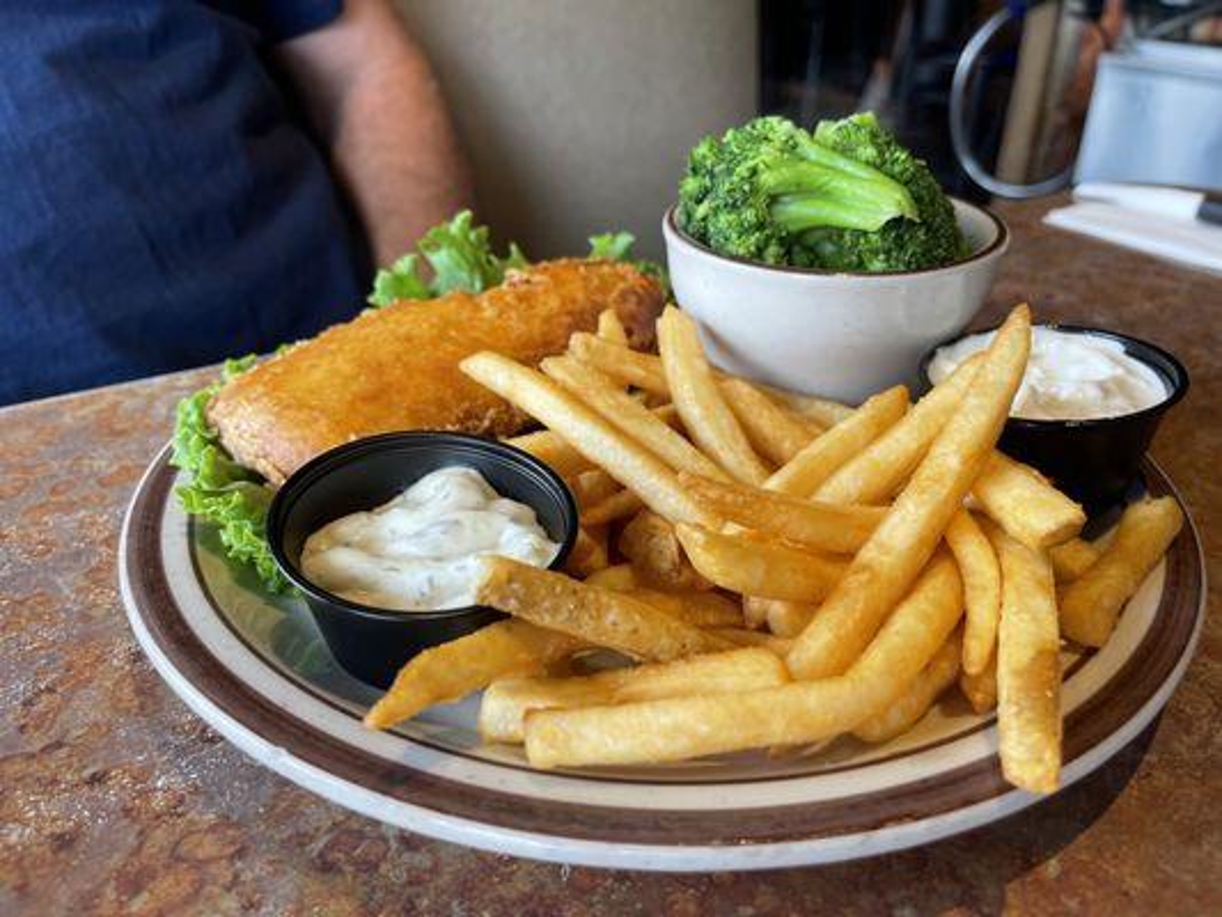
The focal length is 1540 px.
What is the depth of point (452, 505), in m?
0.387
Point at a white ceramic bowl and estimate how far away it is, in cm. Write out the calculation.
Location: (833, 310)
Opposite edges: (686, 310), (980, 301)
Span in the image = √((980 - 686)² + (310 - 301)²) = 294 px
True span ≈ 8.5 cm
Depth = focal length × true span / span in the image = 1540 × 8.5 / 294 = 44.5 cm
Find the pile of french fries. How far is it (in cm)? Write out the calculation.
Location: (778, 567)
Opposite edges: (482, 574), (1163, 553)
Span in the image = √((1163 - 482)² + (574 - 553)²) = 681 px
True span ≈ 15.5 cm
Depth = focal length × true span / span in the image = 1540 × 15.5 / 681 = 35.1 cm
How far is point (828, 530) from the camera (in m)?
0.354
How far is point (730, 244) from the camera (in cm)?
45.1
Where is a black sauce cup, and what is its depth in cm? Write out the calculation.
Location: (372, 489)
Opposite edges: (301, 592), (533, 457)
Span in the image = √((533 - 301)² + (592 - 457)²) = 268 px
True span ≈ 6.9 cm
Depth = focal length × true span / span in the image = 1540 × 6.9 / 268 = 39.6 cm
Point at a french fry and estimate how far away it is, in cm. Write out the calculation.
Location: (760, 704)
Opposite edges: (535, 764), (957, 622)
Span in the image = √((957 - 535)² + (764 - 622)²) = 445 px
True span ≈ 9.2 cm
Depth = focal length × true span / span in the image = 1540 × 9.2 / 445 = 31.8 cm
